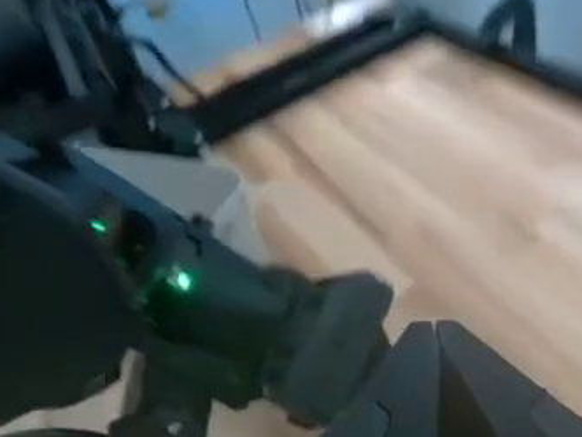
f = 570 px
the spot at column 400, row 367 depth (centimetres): 8.1
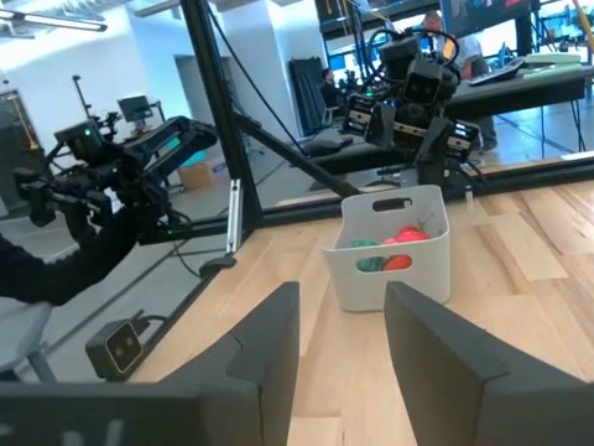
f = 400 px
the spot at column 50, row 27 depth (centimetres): 485.5
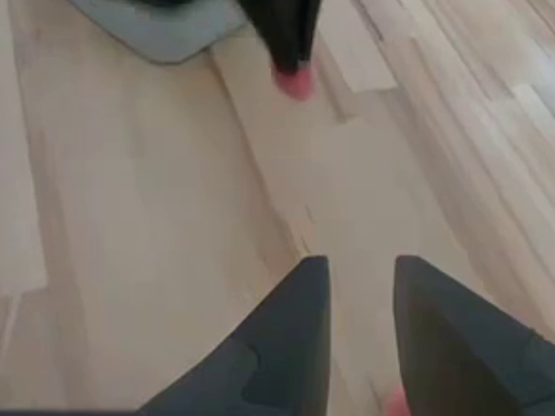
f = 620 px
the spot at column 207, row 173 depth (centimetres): 40.4
